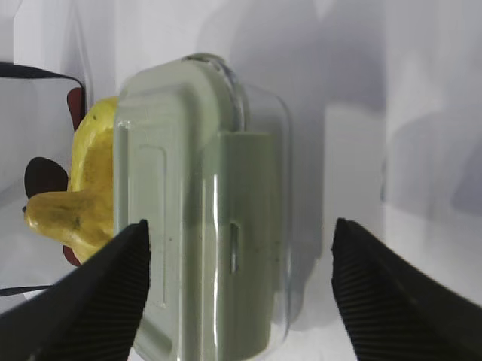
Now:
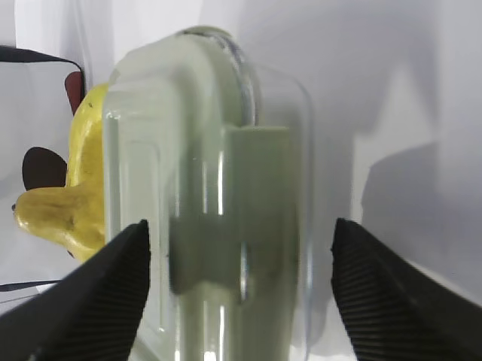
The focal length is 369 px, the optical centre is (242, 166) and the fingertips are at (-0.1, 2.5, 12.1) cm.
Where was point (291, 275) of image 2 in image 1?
[273, 254]
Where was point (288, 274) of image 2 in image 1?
[270, 252]
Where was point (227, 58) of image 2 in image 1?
[222, 78]
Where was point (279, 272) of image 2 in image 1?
[262, 249]
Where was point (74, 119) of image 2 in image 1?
[78, 131]
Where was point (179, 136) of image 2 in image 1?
[185, 139]
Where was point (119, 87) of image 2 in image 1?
[129, 102]
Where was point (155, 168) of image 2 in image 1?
[162, 169]
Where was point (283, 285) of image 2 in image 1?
[266, 261]
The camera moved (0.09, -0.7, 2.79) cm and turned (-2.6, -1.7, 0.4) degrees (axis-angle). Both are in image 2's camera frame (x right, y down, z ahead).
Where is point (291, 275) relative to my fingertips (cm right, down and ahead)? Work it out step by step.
Match in image 1: (273, 254)
Lens distortion: small
Corrected for the turn = (273, 254) rotated by (2.6, 1.7, -0.4) degrees = (284, 236)
Disparity in y = 236 - 275 = -39 px
Pixels from centre = 236 - 166 = 70 px
Depth = (focal length * move down - pixels from centre * move ahead) / disparity = (369 * (-0.7) - 70 * 2.79) / (-39) = (-258.3 - 195.3) / (-39) = -453.6 / (-39) = 11.6 cm
Right of the camera = (x - centre x) * depth / focal length = (291 - 242) * 11.6 / 369 = 1.5 cm
Down from the camera = (y - centre y) * depth / focal length = (275 - 166) * 11.6 / 369 = 3.4 cm
From the fingertips = (right, down, depth) - fingertips = (1.5, 3.4, 11.6) - (-0.1, 2.5, 12.1) = (1.6, 0.9, -0.5) cm
If I closed now, would that point be between the fingertips? yes
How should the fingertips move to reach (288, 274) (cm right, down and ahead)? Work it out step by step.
Match in image 1: (270, 252)
Lens distortion: small
Corrected for the turn = (270, 252) rotated by (2.6, 1.7, -0.4) degrees = (281, 234)
Disparity in y = 234 - 274 = -40 px
Pixels from centre = 234 - 166 = 68 px
Depth = (focal length * move down - pixels from centre * move ahead) / disparity = (369 * (-0.7) - 68 * 2.79) / (-40) = (-258.3 - 189.72) / (-40) = -448.02 / (-40) = 11.2 cm
Right of the camera = (x - centre x) * depth / focal length = (288 - 242) * 11.2 / 369 = 1.4 cm
Down from the camera = (y - centre y) * depth / focal length = (274 - 166) * 11.2 / 369 = 3.3 cm
From the fingertips = (right, down, depth) - fingertips = (1.4, 3.3, 11.2) - (-0.1, 2.5, 12.1) = (1.5, 0.8, -0.9) cm
If I closed now, would that point be between the fingertips? yes
